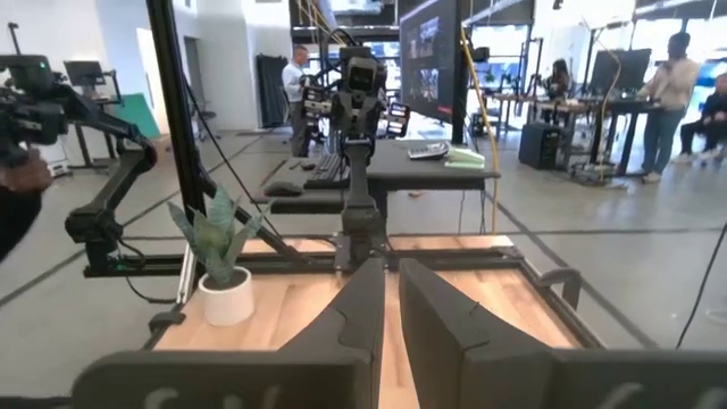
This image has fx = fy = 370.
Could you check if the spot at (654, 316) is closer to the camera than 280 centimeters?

Yes

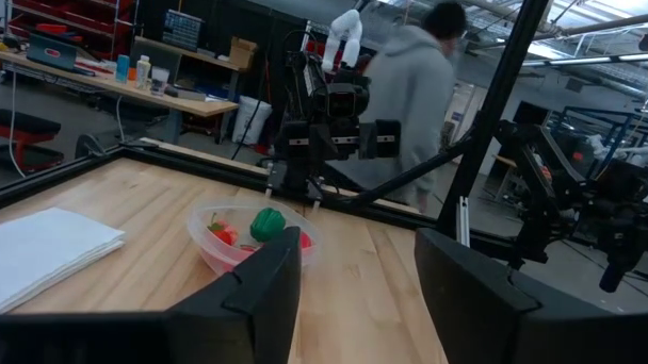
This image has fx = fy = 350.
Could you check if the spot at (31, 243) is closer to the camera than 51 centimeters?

Yes

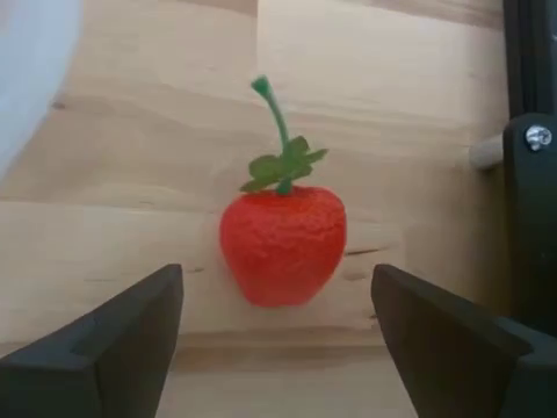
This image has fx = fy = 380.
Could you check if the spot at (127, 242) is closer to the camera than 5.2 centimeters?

No

